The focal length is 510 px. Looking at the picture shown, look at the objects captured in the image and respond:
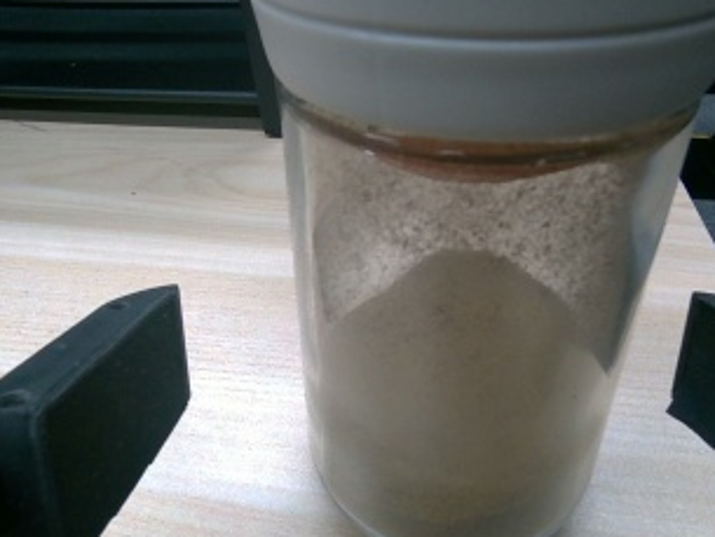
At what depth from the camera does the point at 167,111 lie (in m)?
0.352

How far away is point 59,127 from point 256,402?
267mm

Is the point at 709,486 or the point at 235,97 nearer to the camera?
the point at 709,486

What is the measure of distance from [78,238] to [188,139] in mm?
105

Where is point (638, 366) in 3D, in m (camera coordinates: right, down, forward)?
(0.104, 0.037, 0.183)

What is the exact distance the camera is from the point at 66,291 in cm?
21.6

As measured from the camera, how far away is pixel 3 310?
0.209m

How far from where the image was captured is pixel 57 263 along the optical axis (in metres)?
0.230

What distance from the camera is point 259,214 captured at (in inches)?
10.03

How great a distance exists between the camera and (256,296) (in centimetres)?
21.5

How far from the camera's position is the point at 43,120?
358 mm

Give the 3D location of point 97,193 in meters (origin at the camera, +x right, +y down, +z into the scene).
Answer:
(-0.137, -0.040, 0.275)

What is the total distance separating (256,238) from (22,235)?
111 millimetres

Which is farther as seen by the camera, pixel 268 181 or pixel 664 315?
pixel 268 181

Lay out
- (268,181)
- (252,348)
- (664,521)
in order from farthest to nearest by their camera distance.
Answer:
(268,181)
(252,348)
(664,521)

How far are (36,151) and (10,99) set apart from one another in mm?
78

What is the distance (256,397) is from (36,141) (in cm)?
25.4

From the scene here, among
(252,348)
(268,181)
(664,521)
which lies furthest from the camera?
(268,181)

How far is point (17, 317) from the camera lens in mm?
206

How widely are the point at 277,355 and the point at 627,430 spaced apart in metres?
0.124

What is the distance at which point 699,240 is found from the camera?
236mm

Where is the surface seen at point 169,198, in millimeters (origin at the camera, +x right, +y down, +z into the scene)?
(-97, -37, 270)

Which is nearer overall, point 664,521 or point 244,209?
point 664,521
